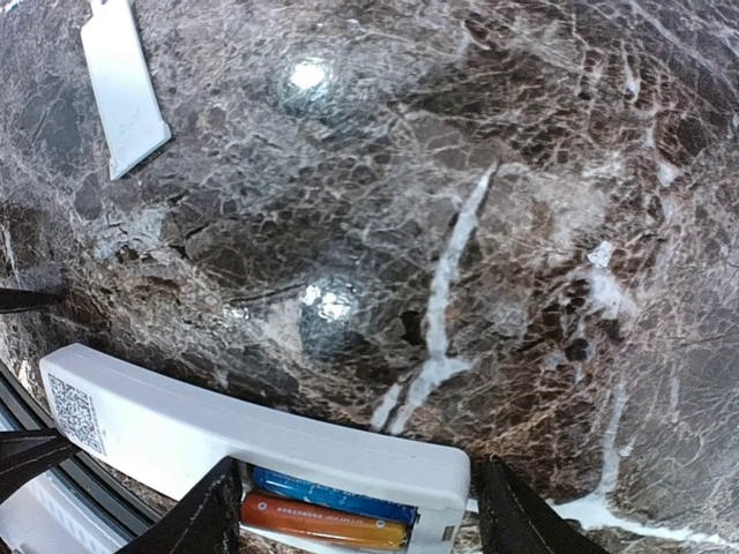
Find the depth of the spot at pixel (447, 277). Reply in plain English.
The camera is 86 millimetres from the spot at pixel (447, 277).
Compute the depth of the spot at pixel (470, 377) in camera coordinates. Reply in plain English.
Depth: 90 millimetres.
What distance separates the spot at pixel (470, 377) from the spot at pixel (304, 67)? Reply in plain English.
Close to 84 millimetres.
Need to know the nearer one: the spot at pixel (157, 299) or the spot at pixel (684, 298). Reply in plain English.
The spot at pixel (684, 298) is nearer the lens.
